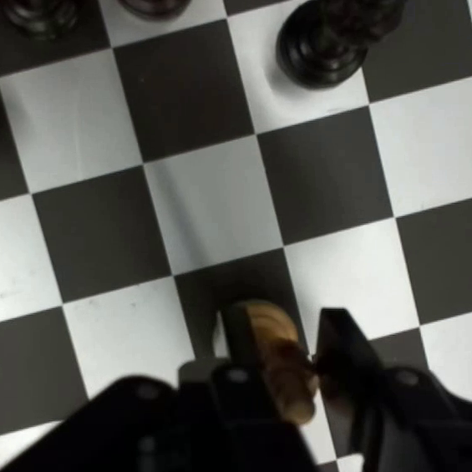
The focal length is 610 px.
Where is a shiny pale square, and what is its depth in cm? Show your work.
Position in the image: (354, 276)
Opposite edges: (297, 301), (407, 271)
Size in pixels = √((407 − 297)² + (301 − 271)²) = 114 px
Real size ≈ 4.0 cm
Distance = focal length × real size ÷ size in pixels = 610 × 4.0 ÷ 114 = 21.4 cm
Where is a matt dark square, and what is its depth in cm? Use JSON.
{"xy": [211, 287], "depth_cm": 21.5}
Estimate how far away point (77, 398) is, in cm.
22.0
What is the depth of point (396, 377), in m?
0.127
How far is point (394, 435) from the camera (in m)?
0.112
